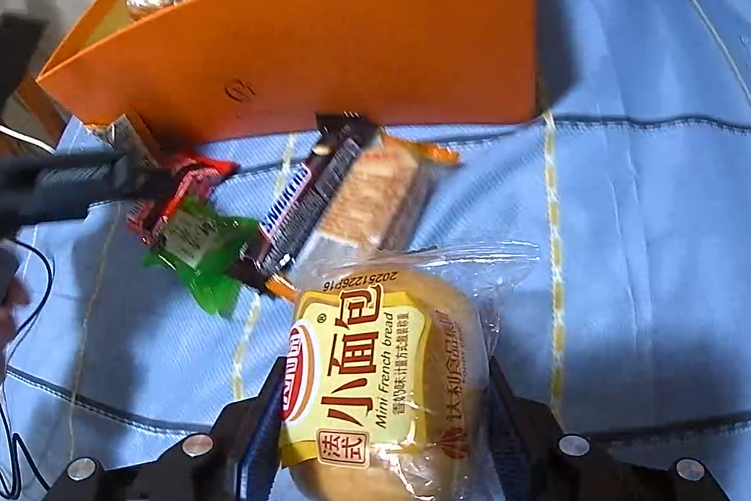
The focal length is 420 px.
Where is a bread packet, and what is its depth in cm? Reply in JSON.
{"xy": [380, 394], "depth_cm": 8.4}
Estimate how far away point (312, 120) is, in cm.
23.8
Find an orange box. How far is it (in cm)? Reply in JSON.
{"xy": [318, 44], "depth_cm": 17.8}
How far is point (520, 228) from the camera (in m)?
0.19
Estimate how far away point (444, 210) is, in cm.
20.5
